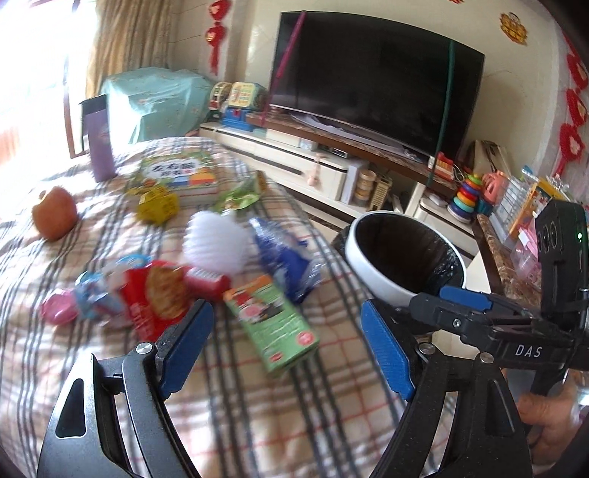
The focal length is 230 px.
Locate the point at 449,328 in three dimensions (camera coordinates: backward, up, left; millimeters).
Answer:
(-109, -53, -93)

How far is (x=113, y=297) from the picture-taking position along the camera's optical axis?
0.510ft

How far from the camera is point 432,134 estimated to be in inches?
37.53

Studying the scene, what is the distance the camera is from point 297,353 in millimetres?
165

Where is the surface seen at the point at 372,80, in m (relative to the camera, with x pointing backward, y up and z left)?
(-0.988, 0.856, -0.432)

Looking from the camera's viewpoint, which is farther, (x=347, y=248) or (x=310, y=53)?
(x=310, y=53)

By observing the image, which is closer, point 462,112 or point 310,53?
point 462,112

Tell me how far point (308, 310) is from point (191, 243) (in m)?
0.14

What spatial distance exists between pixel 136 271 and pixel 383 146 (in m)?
1.22

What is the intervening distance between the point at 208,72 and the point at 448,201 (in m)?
2.01

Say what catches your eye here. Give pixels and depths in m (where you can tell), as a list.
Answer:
- green wrapper (240, 197): 0.341 m
- TV (375, 80): 0.980 m
- white ribbed cup (215, 242): 0.202 m
- pink wrapper (59, 309)
- red snack bag (157, 298): 0.156 m
- plaid cloth (259, 407): 0.148 m

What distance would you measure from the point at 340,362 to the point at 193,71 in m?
2.39

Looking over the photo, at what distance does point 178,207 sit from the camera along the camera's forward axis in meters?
0.33

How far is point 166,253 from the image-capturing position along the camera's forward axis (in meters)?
0.26

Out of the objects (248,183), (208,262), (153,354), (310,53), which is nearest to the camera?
(153,354)

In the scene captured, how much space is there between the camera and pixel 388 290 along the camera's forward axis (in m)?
0.25

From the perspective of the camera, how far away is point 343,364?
190 mm

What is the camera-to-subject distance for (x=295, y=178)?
1.30 meters
